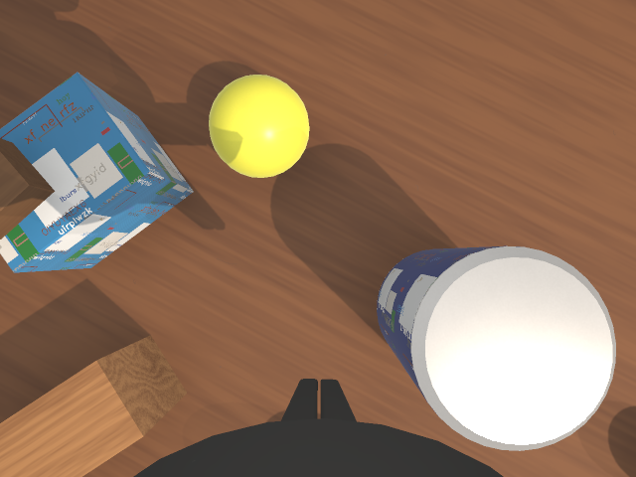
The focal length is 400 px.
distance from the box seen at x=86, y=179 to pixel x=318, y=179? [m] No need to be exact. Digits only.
0.13
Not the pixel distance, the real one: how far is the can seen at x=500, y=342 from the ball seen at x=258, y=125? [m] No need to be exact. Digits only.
0.15
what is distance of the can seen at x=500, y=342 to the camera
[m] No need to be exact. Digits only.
0.14
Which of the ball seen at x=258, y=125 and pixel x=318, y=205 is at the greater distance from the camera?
pixel x=318, y=205
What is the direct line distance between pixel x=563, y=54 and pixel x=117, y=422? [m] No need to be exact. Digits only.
0.33
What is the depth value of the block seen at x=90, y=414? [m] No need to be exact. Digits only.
0.19
